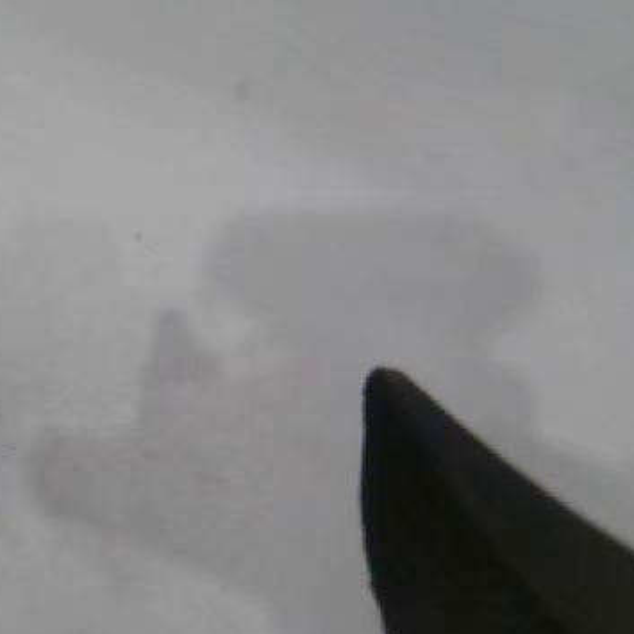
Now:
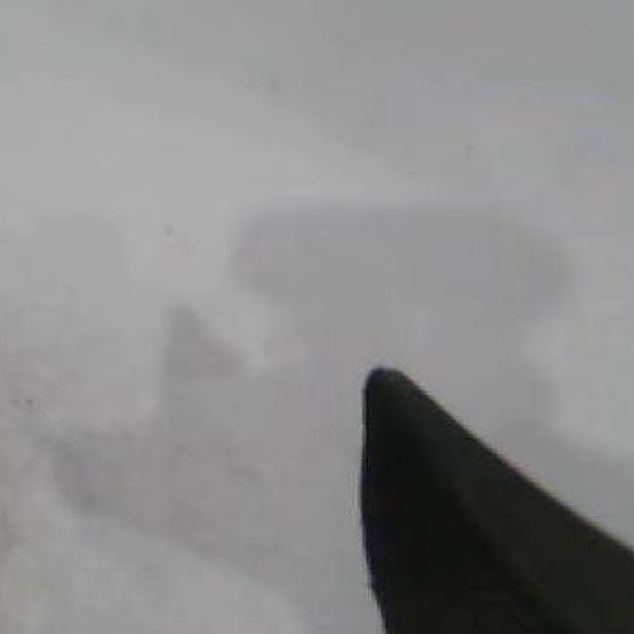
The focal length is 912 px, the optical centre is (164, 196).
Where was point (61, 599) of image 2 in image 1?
[35, 609]
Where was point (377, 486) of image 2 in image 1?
on the gripper
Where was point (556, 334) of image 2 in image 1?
[532, 337]
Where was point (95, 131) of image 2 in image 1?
[69, 131]
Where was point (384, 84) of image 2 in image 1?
[361, 86]
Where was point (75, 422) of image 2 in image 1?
[50, 428]
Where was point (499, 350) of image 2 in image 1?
[476, 353]
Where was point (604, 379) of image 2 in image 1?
[580, 381]
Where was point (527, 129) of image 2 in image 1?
[503, 131]
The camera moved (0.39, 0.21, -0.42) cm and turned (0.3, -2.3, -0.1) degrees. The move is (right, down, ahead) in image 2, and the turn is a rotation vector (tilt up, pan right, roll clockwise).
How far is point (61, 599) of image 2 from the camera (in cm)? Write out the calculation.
Same point in image 1: (35, 609)
Lens distortion: small
Corrected for the turn = (35, 609) rotated by (-0.3, 2.3, 0.1) degrees = (71, 613)
Shift in y = 613 - 599 = 14 px
Pixels from centre = 613 - 196 = 417 px
Depth = (focal length * move down - pixels from centre * move ahead) / shift = (912 * 0.21 - 417 * (-0.42)) / 14 = (191.52 - (-175.14)) / 14 = 366.66 / 14 = 26.2 cm
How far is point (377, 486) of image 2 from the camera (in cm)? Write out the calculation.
Same point in image 1: it moves with the camera, so can't triangulate
Depth ~ 11.3 cm
